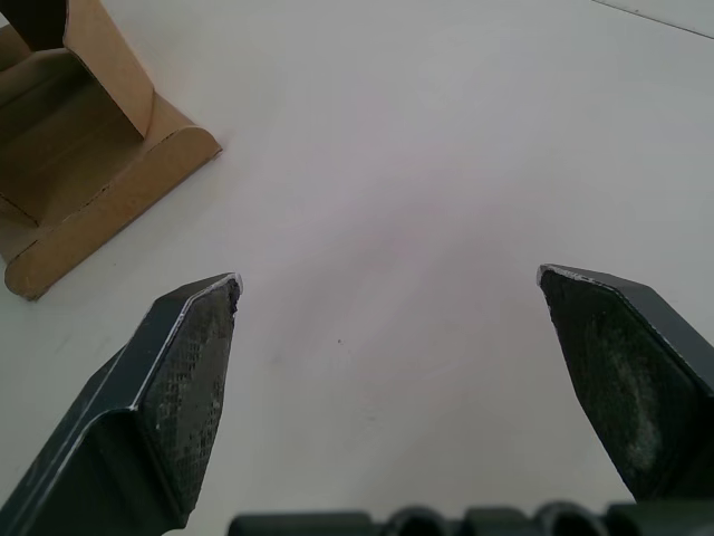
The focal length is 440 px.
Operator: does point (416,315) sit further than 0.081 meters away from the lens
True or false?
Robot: true
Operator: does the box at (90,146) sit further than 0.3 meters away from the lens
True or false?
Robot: false
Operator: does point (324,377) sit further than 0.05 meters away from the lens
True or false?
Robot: true
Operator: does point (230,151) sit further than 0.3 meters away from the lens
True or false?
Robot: false
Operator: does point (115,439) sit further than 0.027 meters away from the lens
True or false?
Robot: true
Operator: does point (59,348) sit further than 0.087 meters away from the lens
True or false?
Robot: true
